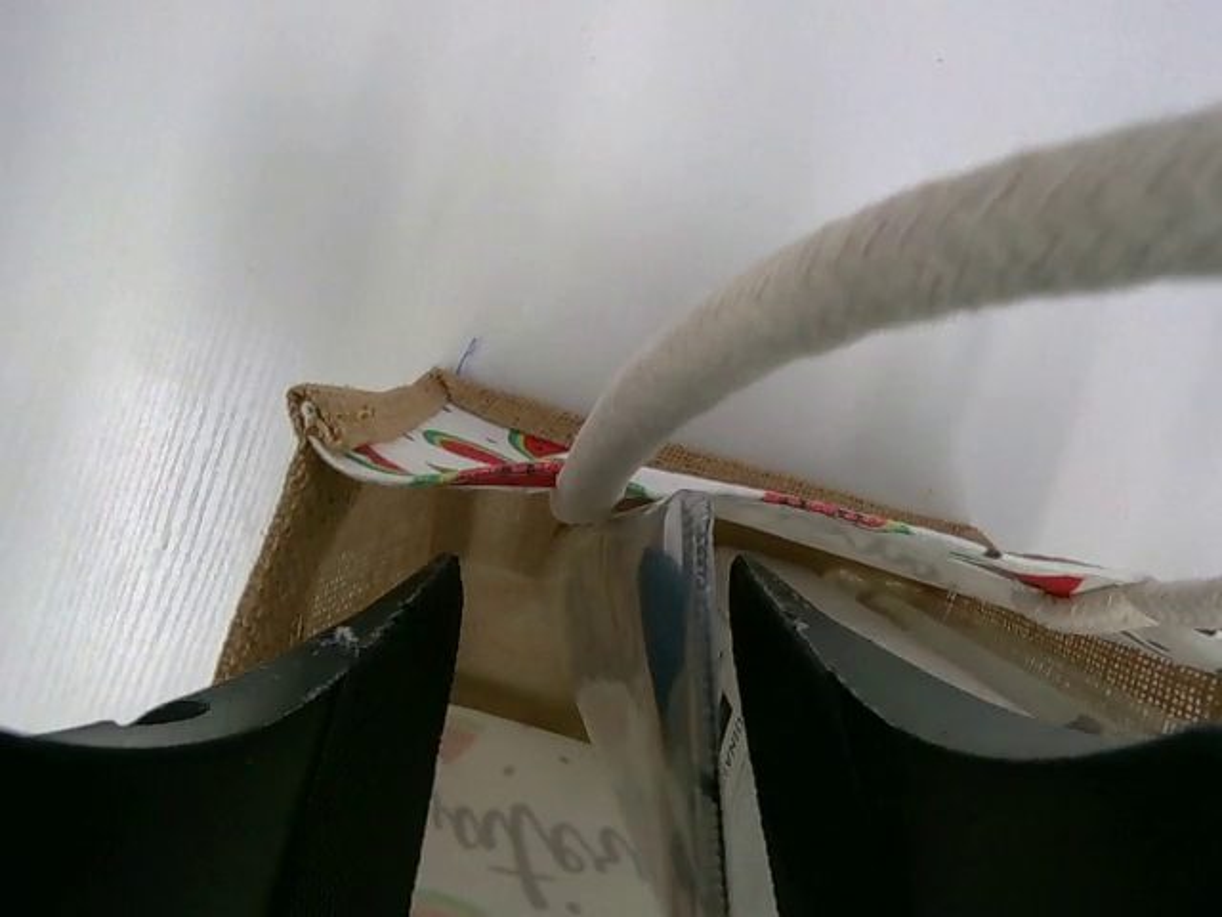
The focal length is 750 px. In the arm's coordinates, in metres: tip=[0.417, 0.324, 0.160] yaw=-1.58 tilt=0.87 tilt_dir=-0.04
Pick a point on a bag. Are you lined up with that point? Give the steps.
Bag: at (426, 469)
Where the gripper would land, going straight down: (583, 515)
Error right in the image ≈ -0.030 m
Error up in the image ≈ 0.020 m
Image right, in the arm's axes = (cos(yaw), sin(yaw)) = (cos(-1.58), sin(-1.58)) = (-0.009, -1.000)
Image up, in the arm's axes = (-sin(yaw), cos(yaw)) = (1.000, -0.009)
Move = error right × image right + error up × image up = -0.030 × (-0.009, -1.000) + 0.020 × (1.000, -0.009) = (0.020, 0.030) m
New position = tip + move = (0.417, 0.324) + (0.020, 0.030) = (0.437, 0.354) m
Length of the move = √(0.020² + 0.030²) = 0.036 m
Lined up (within 0.02 m)? 0.036 ≥ 0.02, so no
